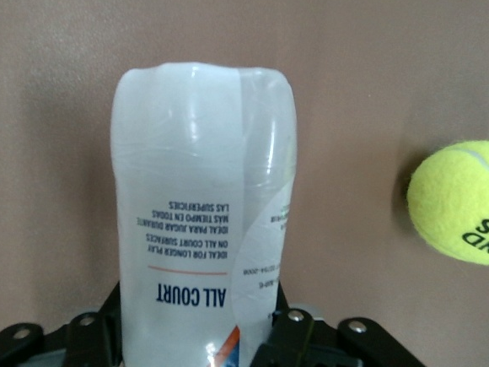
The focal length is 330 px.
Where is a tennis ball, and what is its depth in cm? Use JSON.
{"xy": [448, 187], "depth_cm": 16.9}
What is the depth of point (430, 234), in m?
0.183
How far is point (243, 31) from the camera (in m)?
0.169
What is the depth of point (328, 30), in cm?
18.1
